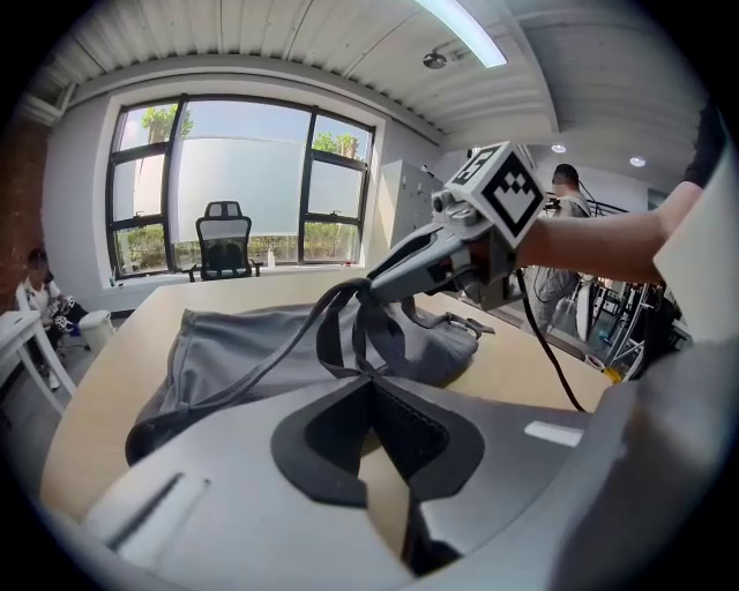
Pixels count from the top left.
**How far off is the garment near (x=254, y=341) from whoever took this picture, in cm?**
24.8 cm

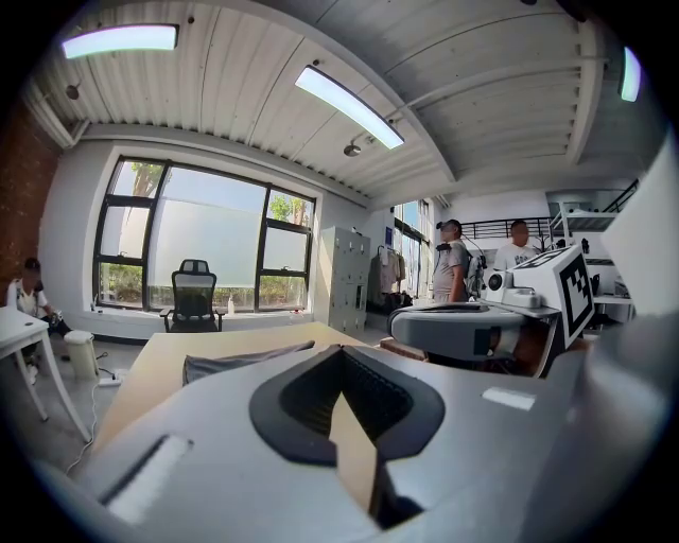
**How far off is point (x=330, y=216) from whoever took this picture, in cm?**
292.0 cm

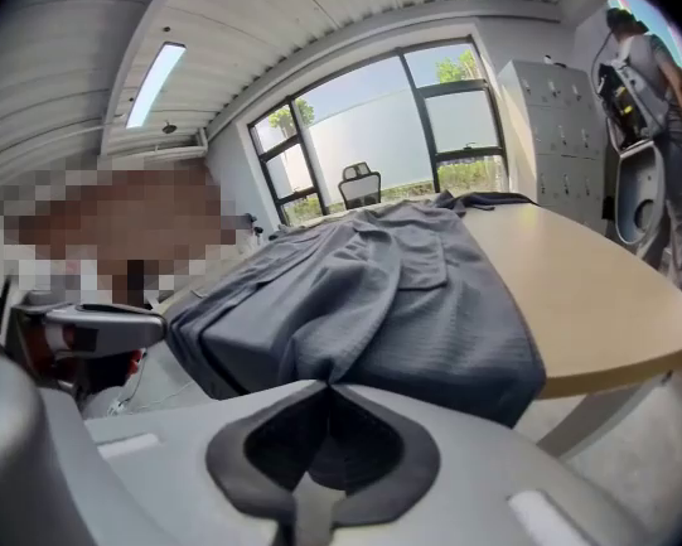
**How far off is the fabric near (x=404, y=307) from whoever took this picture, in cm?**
14.9 cm

